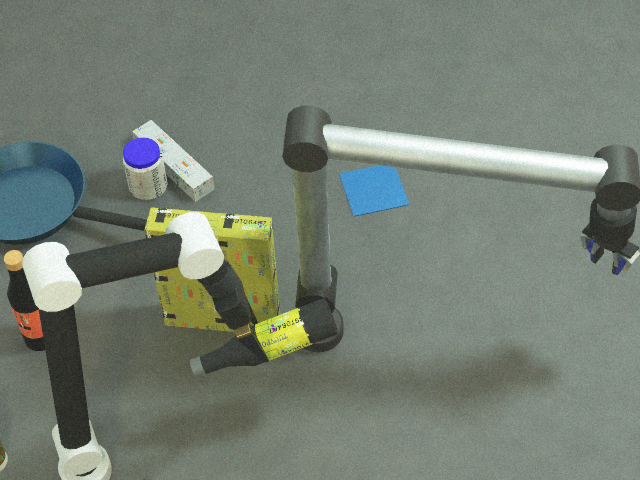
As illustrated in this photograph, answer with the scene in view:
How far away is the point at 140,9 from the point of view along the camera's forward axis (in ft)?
9.155

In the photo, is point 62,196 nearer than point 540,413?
No

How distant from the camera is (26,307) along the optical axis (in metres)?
2.158

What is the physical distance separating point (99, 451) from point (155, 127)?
74.0cm

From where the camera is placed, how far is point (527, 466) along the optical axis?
6.890 feet

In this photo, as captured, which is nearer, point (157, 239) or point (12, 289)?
point (157, 239)

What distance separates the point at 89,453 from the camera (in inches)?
79.07

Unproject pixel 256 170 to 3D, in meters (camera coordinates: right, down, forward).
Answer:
(-0.122, -0.133, 2.502)

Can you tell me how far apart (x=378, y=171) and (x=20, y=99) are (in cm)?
74.9

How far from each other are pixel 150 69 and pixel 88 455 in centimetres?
95.5

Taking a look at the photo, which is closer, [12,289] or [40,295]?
[40,295]

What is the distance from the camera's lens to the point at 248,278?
2141 mm

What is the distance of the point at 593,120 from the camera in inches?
100.68

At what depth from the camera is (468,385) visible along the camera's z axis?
7.204ft

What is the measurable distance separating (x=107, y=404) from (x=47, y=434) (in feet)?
0.360

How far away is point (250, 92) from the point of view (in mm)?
2630

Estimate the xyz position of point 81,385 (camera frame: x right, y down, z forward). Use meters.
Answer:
(-0.347, 0.212, 1.895)
